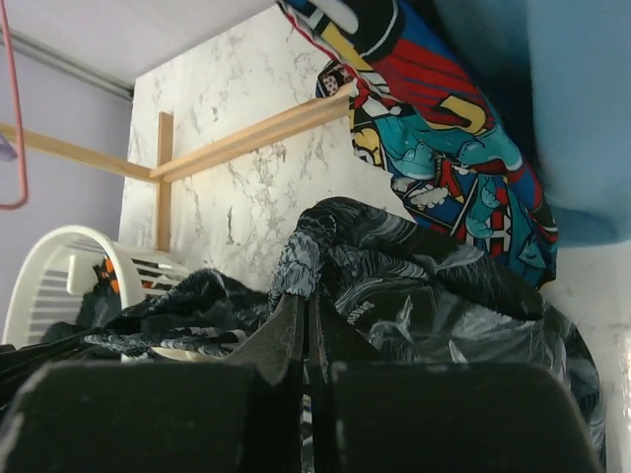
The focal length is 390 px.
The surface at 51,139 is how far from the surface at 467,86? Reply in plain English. Estimated: 24.3 in.
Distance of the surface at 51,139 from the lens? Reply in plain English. Estimated at 22.2 in.
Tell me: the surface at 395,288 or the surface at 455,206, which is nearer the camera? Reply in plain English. I'd say the surface at 395,288.
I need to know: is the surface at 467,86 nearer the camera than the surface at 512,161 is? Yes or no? Yes.
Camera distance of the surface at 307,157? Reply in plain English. Looks like 21.5 in.
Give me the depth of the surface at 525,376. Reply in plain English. Roughly 1.3 in from the viewpoint.
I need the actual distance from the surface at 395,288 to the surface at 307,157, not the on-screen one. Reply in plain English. They're about 14.8 in apart.
